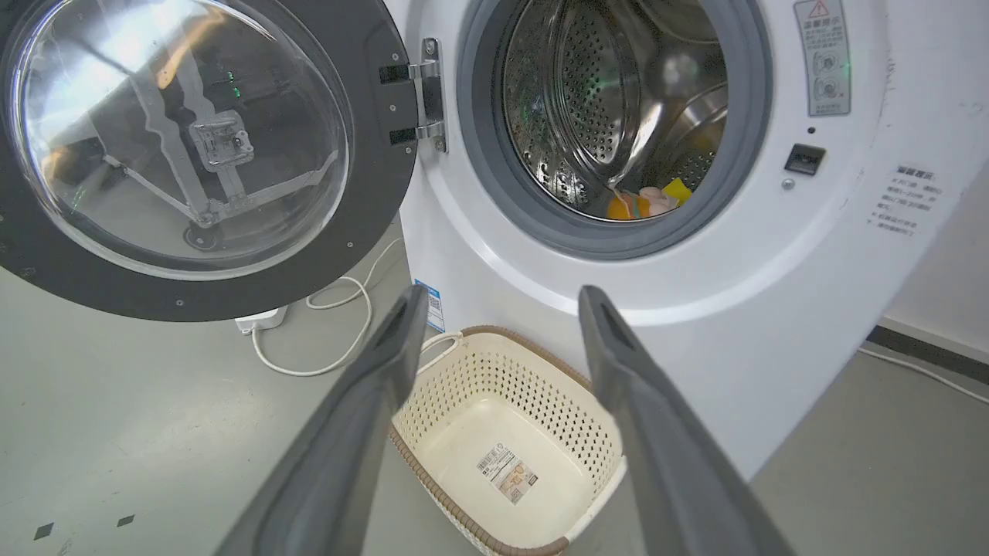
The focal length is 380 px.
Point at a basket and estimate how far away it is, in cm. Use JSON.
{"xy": [506, 437], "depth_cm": 62.0}
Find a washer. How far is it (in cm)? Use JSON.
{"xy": [781, 176], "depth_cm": 30.7}
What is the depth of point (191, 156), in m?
0.34
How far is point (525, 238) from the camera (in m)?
0.53
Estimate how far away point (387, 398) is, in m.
0.08
